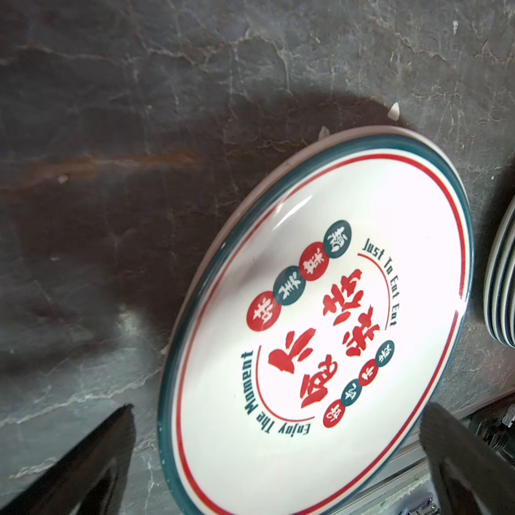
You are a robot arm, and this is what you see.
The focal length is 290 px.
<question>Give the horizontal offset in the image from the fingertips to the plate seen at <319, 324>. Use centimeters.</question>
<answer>right: 2.4</answer>
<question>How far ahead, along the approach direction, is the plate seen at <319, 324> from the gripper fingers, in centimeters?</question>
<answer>6.2</answer>
